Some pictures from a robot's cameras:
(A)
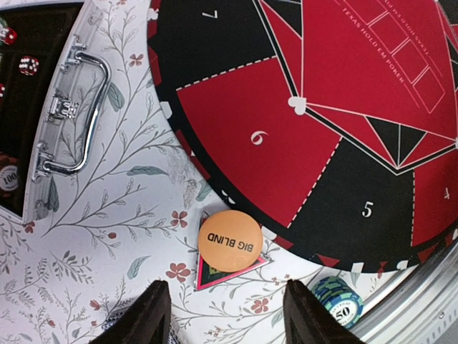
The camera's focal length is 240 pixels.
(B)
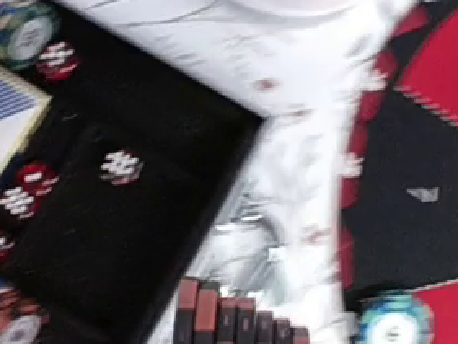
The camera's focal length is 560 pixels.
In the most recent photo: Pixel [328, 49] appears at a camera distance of 34.9 centimeters.
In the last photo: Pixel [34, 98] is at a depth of 29.4 centimeters.
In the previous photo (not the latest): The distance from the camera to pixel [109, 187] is 18.8 centimeters.
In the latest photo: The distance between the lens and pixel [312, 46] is 34.8 centimeters.
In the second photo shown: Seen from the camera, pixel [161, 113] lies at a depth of 30.9 centimeters.
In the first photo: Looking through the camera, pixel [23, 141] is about 14.8 centimeters away.
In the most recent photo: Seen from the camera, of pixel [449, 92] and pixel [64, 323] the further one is pixel [449, 92].
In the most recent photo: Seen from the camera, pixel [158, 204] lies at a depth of 31.2 centimeters.
